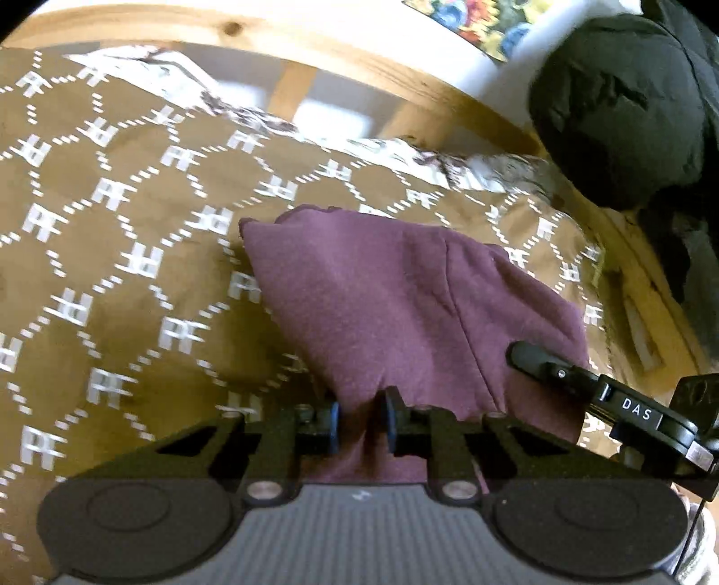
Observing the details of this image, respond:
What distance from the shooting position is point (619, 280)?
1.513 feet

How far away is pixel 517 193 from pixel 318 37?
330 millimetres

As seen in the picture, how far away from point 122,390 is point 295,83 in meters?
0.412

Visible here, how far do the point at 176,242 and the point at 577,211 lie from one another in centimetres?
57.9

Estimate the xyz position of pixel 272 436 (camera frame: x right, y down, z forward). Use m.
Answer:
(-0.024, 0.033, 0.083)

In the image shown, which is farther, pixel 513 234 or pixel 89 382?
pixel 513 234

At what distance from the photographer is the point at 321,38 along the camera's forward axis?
0.321 meters

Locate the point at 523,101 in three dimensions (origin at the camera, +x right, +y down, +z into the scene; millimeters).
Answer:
(318, -421, 516)

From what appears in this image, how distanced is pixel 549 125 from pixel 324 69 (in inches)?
11.69

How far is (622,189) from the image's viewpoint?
1.053 ft

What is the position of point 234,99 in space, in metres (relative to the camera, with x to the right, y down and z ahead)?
(-0.176, -0.292, 0.369)

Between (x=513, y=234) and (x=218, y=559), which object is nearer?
(x=218, y=559)

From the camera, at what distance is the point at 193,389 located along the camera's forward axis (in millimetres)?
212

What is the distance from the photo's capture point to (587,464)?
0.197ft

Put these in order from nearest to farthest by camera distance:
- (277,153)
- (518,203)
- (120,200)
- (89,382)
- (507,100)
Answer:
(89,382) < (120,200) < (277,153) < (518,203) < (507,100)

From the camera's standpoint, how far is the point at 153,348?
0.680 feet

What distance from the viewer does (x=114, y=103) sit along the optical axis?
0.208 m

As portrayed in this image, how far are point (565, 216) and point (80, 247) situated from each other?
56.2 cm

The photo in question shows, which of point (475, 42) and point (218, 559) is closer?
point (218, 559)

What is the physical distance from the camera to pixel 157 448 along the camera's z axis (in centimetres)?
7.0

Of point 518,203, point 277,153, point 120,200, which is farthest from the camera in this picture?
point 518,203

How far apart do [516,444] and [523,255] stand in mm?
369

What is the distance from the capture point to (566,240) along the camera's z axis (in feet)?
1.342
